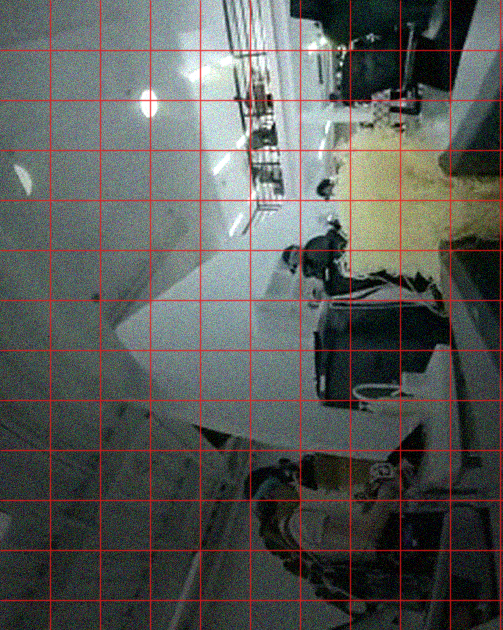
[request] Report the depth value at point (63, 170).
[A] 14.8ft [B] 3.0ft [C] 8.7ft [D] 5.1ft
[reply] A
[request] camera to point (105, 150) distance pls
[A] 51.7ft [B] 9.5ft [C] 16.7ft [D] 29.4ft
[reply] C
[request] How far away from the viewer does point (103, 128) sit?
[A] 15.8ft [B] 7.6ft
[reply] A
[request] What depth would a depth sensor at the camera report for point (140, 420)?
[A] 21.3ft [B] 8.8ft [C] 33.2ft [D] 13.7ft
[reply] B
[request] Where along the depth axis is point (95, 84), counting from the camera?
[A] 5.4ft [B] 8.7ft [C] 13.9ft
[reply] C
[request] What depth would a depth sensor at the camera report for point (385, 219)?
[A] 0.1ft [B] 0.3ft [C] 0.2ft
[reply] B
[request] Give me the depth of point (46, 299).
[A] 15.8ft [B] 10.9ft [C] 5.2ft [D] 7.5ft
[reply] C
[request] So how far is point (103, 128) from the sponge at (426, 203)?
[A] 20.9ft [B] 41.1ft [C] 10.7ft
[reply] A
